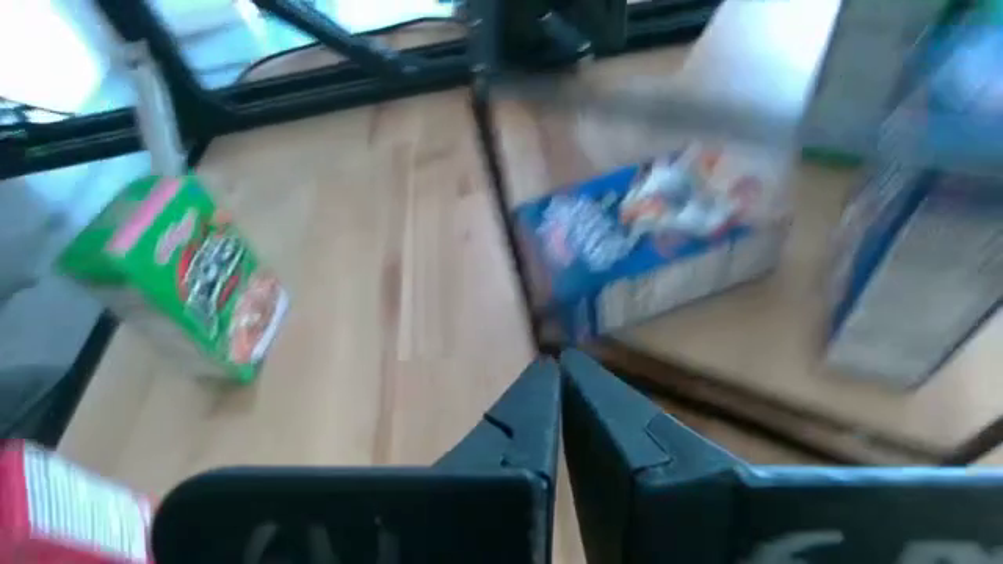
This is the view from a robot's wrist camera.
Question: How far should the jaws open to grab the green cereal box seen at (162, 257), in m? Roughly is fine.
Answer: 0.08

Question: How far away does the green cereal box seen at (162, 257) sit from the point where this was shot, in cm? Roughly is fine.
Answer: 27

